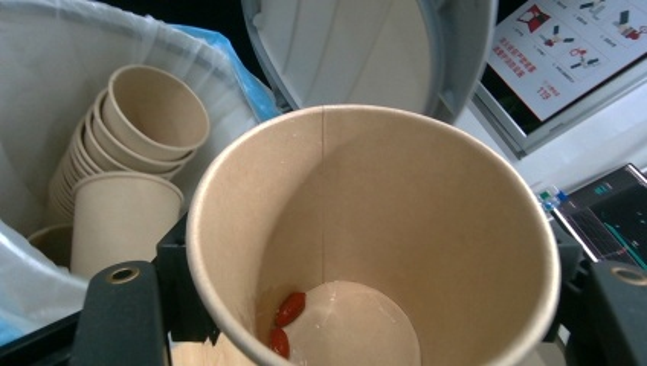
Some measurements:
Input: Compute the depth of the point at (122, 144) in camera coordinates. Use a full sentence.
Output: The range from the camera to the point at (122, 144) is 21.7 cm.
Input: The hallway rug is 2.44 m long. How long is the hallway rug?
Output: 2.44 m.
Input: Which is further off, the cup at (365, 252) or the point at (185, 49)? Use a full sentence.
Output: Between the cup at (365, 252) and the point at (185, 49), the object deeper in the scene is the point at (185, 49).
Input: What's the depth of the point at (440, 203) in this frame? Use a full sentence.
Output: Looking through the camera, the point at (440, 203) is about 10.4 cm away.
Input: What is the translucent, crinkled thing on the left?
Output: It is a plastic bag lining a bin.
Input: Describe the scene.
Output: A tan paper cup with two small red pieces at the bottom is held between black gripper parts. Behind it on the left, more paper cups sit in a bin lined with a translucent bag. On the right are a sign with pictures and red writing, and a dark screen.
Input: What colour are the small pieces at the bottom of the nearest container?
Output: Red.
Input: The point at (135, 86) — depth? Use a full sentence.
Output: Along the camera's viewing axis, the point at (135, 86) is 24.3 cm out.
